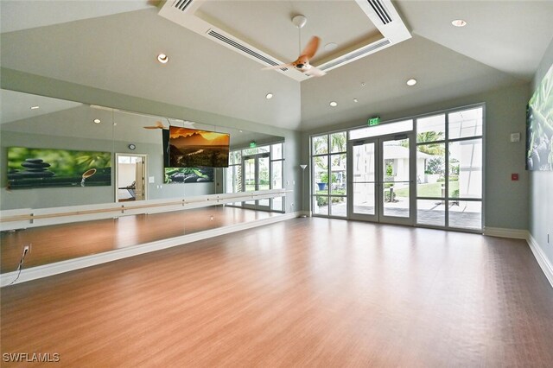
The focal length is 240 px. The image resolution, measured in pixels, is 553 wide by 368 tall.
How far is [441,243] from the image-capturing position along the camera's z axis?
484 centimetres

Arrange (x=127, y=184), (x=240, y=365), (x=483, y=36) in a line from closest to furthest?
(x=240, y=365) → (x=483, y=36) → (x=127, y=184)

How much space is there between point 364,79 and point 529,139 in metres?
3.27

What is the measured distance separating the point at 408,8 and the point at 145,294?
17.1 ft

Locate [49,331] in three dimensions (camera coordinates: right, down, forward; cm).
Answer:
(-213, 138, 226)

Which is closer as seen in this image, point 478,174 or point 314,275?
point 314,275

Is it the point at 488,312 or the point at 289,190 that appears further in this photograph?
the point at 289,190

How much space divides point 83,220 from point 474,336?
531cm

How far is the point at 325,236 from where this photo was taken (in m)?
5.65

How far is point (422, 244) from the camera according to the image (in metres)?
4.76

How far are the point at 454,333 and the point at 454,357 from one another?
1.11 feet

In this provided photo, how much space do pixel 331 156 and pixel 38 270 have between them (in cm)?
745

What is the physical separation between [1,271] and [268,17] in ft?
17.1

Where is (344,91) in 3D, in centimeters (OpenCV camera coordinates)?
(175, -240, 621)

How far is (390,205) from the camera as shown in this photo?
693 cm

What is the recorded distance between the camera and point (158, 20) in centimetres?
353

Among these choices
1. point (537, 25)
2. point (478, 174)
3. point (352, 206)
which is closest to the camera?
point (537, 25)

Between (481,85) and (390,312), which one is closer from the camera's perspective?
(390,312)

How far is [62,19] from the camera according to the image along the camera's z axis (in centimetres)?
308

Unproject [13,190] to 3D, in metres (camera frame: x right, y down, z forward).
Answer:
(-3.68, 0.09, 3.37)

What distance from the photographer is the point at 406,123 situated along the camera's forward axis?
6.63 meters

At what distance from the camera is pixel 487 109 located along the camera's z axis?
210 inches

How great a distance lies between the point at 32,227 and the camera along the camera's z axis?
3.50 meters
